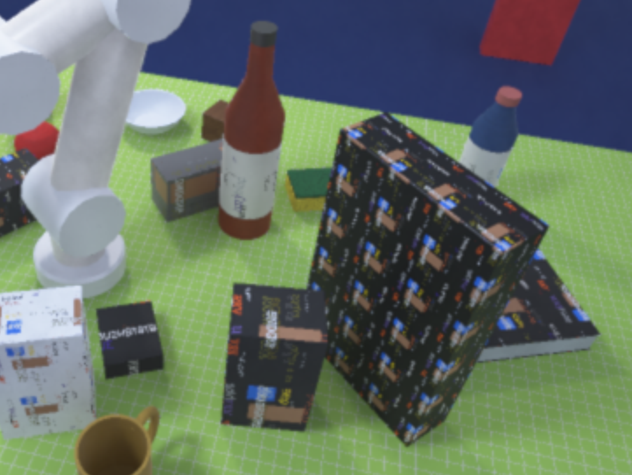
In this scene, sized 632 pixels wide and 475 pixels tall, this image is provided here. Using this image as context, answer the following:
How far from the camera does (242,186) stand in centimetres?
84.5

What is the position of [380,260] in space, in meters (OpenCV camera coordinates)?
(0.060, 0.021, 0.638)

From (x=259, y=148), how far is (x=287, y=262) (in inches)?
6.78

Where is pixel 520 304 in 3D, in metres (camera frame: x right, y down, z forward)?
(0.251, 0.082, 0.862)

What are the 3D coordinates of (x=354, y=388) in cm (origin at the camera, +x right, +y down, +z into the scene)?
(4.2, 17.1, 76.2)

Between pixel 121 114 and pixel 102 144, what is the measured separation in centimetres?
3.9

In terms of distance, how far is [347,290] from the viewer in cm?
70.0

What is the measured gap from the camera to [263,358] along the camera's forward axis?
62.1cm

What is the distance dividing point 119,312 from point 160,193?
0.21m

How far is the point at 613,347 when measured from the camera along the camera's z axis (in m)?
0.88

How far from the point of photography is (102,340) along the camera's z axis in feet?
2.36

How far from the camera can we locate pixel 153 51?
273.2 cm

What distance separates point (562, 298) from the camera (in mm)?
881

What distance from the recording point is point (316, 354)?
618 millimetres

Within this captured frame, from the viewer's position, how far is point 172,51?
108.38 inches
